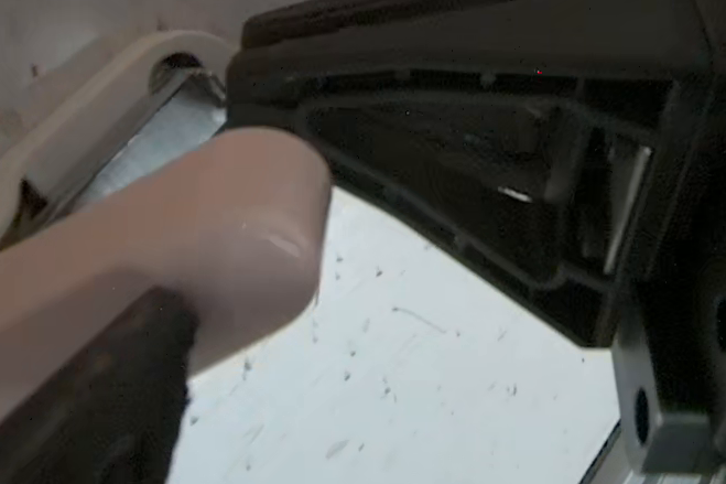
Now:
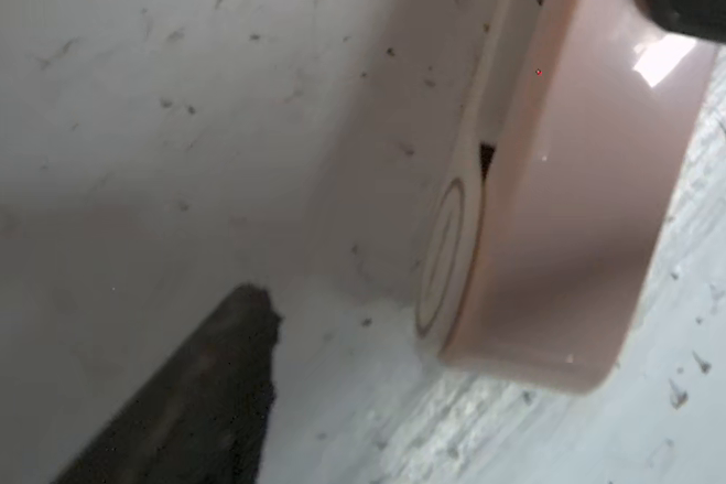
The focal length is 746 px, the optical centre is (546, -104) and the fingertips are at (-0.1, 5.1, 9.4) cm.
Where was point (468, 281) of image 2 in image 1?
out of view
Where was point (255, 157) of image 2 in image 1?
out of view
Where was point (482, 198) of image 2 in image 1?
[7, 235]
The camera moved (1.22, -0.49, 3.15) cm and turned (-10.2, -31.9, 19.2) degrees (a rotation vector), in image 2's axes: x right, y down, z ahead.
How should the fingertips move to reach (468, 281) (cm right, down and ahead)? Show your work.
In image 1: out of view, so can't triangulate
Estimated depth ≈ 10.1 cm
Right of the camera ≈ -1.1 cm
Down from the camera ≈ 4.9 cm
Offset = (right, down, depth) - fingertips = (-1.1, 4.9, 10.1) - (-0.1, 5.1, 9.4) = (-1.0, -0.2, 0.7) cm
Is that point where the fingertips would close? maybe
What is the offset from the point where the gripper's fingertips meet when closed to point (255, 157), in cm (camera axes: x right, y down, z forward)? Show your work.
In image 1: out of view, so can't triangulate
Estimated depth ≈ 12.0 cm
Right of the camera ≈ -4.7 cm
Down from the camera ≈ 3.9 cm
Offset = (right, down, depth) - fingertips = (-4.7, 3.9, 12.0) - (-0.1, 5.1, 9.4) = (-4.6, -1.2, 2.6) cm
Is that point where the fingertips would close? no
